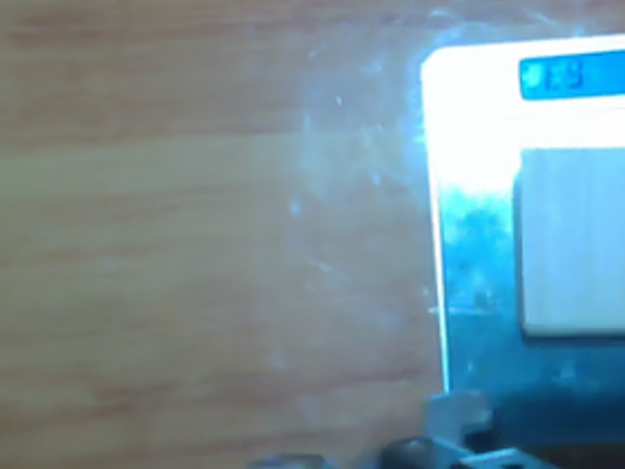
### Measure the scale located at (467,273) to the cube located at (610,237), straight line. [centimeters] Leave out the unit.
6.7

### Measure pixel (266,338) to pixel (128,289), straight line. [centimeters] Leave out the unit.
5.0

### Measure pixel (146,298) to pixel (311,275), straight line. [centimeters] Leave out the unit.
5.6

### Measure pixel (81,398) to pixel (36,324), straight line. [centimeters] Leave out the unit.
2.9

### So how far away from us is the scale located at (467,273) in this picture? [centimeters] Leave out the unit.
32.1

### How far off is the cube located at (610,237) from whoever took this picture? [centimeters] Leave out the unit.
26.2

### What depth does the camera see pixel (266,338) at? [centimeters] Leave out the unit.
34.5

